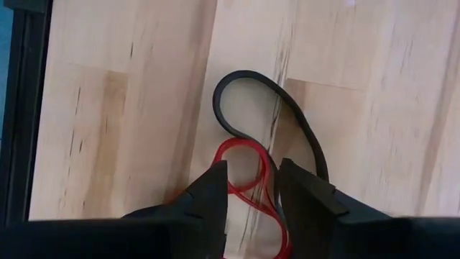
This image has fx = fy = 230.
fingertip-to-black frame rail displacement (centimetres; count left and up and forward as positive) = [+12.9, +5.0, +4.7]
